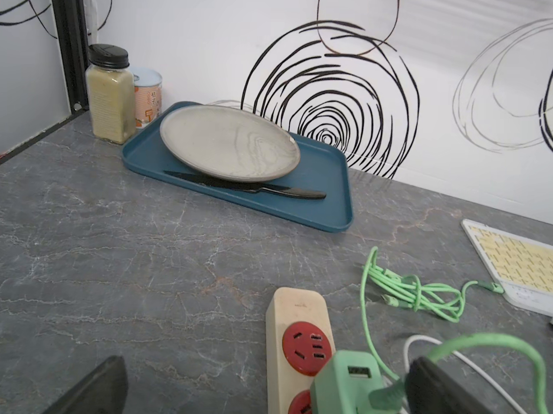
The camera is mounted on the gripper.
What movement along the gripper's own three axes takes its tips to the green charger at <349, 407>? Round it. 4cm to the right, 6cm down and 2cm forward to reach the green charger at <349, 407>.
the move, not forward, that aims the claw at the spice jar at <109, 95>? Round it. Roughly 19cm to the left and 4cm up.
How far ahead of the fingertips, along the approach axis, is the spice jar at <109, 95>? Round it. 31cm in the pointing direction.
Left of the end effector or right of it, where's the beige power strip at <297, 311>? Right.
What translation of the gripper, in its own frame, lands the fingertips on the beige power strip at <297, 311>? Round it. The fingertips will meet the beige power strip at <297, 311> after a gripper-frame move of 2cm to the right, 9cm down and 11cm forward.
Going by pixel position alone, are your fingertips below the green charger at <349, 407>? No.
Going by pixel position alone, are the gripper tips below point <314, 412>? No.
